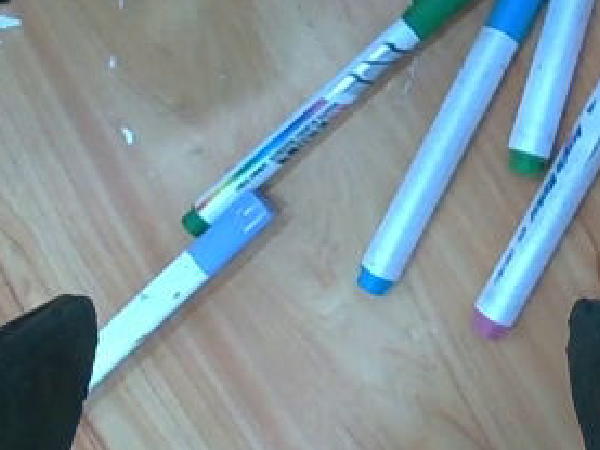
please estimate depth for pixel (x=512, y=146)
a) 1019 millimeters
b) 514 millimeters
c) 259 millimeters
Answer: c
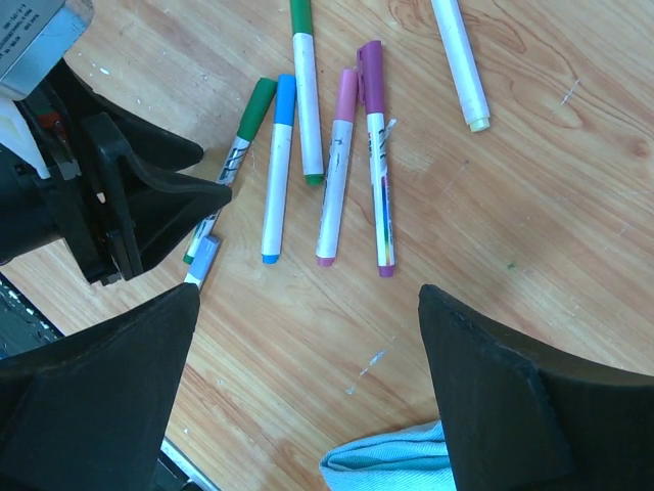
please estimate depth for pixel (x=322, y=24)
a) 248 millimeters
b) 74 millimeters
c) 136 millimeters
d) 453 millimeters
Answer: a
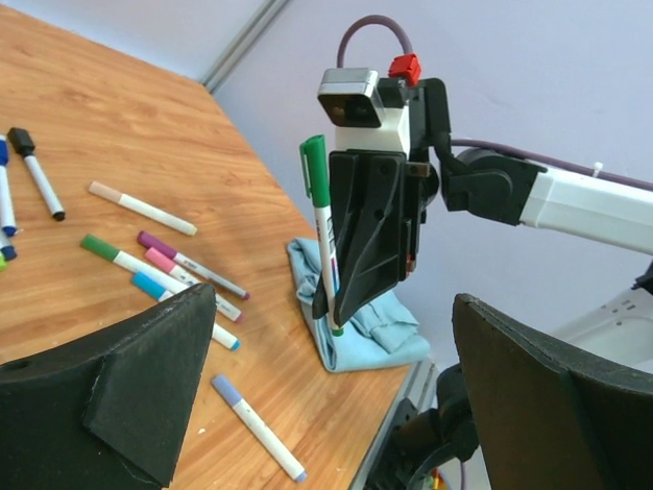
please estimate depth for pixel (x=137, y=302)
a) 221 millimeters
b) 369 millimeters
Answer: b
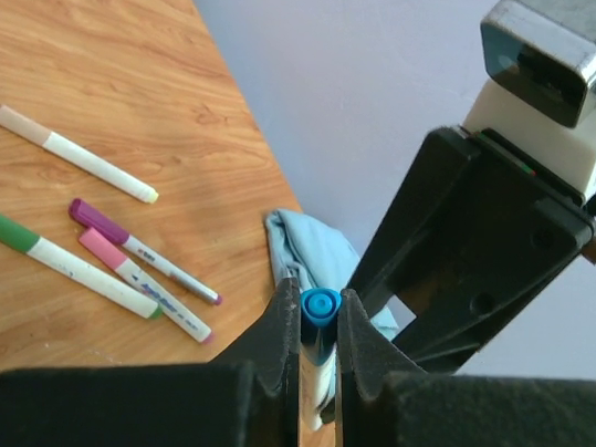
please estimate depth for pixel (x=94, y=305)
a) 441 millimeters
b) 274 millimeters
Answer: b
